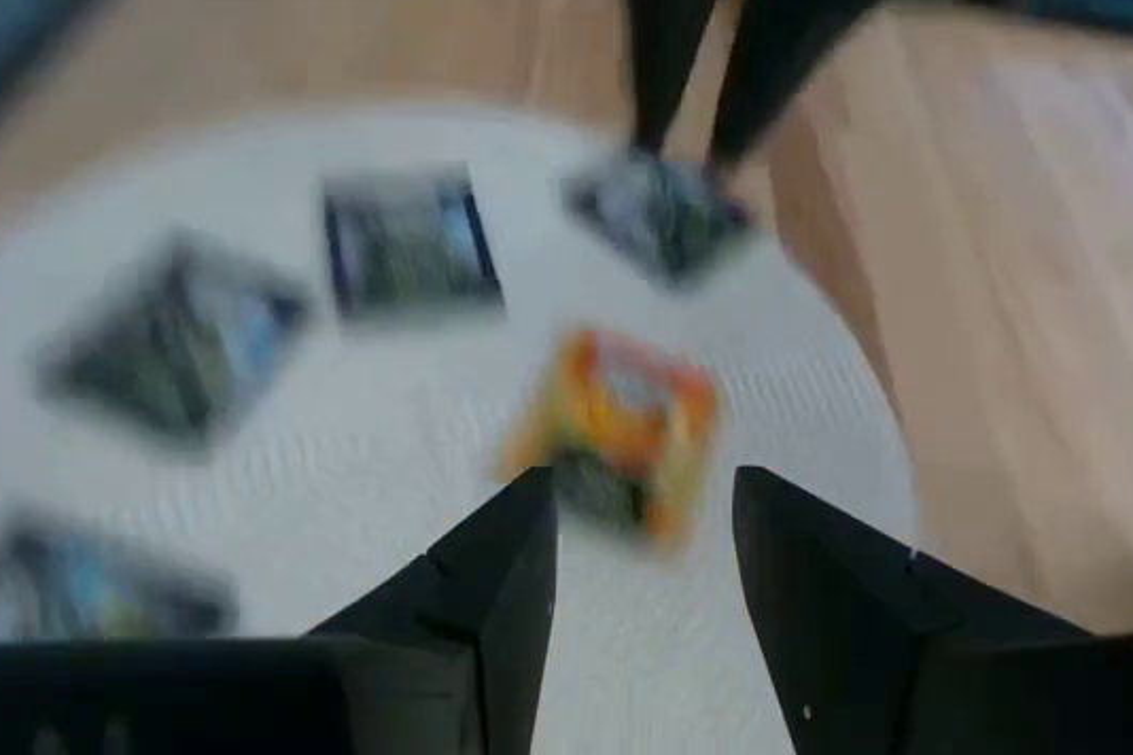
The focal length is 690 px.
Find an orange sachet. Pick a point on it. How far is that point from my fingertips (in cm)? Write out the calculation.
Where the fingertips would meet: at (656, 492), depth ≈ 10.9 cm
Orange sachet: at (622, 425), depth ≈ 25.4 cm
Forward = object depth - fingertip depth = 25.4 - 10.9 = 14.5 cm
Right of the fingertips ≈ 0.2 cm
Down from the fingertips ≈ 0.0 cm
Straight-line distance = sqrt(forward^2 + right^2 + down^2) = sqrt(14.5^2 + 0.2^2 + 0.0^2) = 14.5 cm
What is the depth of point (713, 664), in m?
0.213
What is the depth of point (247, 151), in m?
0.304
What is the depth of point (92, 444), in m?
0.219
